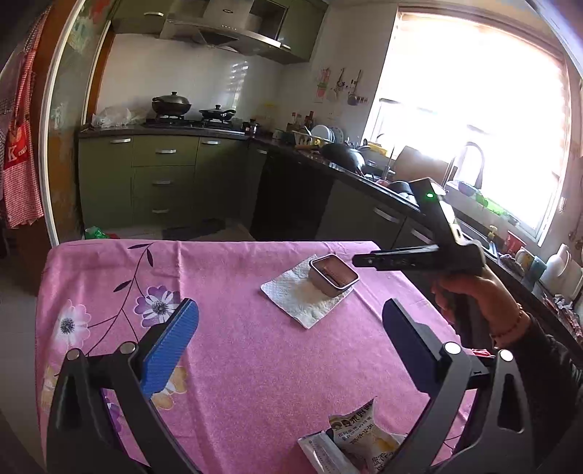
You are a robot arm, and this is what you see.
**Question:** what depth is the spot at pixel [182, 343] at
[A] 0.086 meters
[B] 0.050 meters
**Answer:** [A] 0.086 meters

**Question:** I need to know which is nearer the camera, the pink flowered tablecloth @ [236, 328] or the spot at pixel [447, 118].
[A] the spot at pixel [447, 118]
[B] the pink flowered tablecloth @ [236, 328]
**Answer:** [B] the pink flowered tablecloth @ [236, 328]

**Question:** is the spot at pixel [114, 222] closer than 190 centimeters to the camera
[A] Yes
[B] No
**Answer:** [A] Yes

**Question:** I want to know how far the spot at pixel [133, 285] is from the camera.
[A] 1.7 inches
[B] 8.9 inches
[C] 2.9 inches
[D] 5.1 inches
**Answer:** [B] 8.9 inches

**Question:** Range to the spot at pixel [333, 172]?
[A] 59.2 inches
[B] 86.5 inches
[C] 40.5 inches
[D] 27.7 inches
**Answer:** [C] 40.5 inches

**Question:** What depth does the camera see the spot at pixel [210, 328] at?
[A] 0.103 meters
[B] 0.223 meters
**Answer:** [B] 0.223 meters

